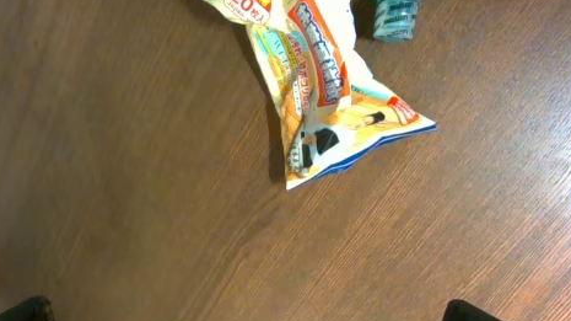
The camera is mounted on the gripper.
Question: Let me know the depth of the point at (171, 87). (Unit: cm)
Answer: About 40.7cm

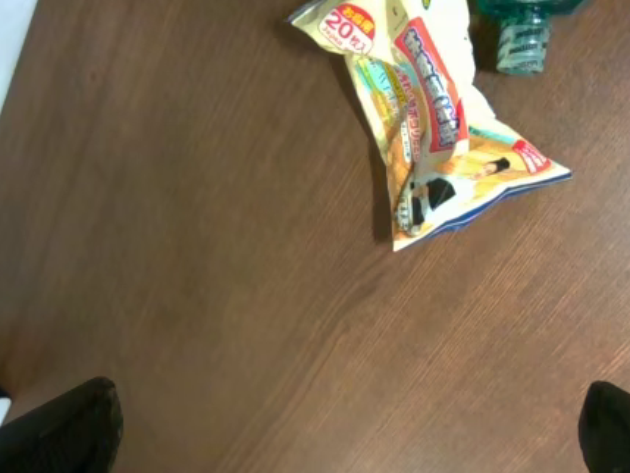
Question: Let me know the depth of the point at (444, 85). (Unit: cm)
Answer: About 28.6cm

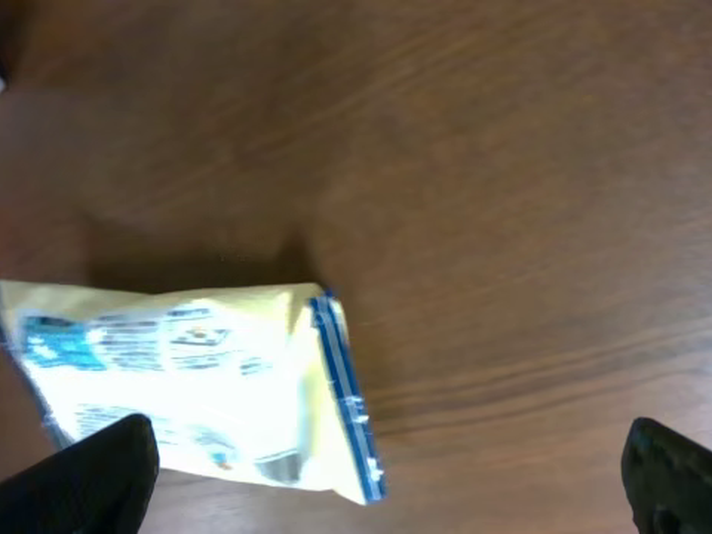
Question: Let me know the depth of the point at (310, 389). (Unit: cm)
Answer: About 23.9cm

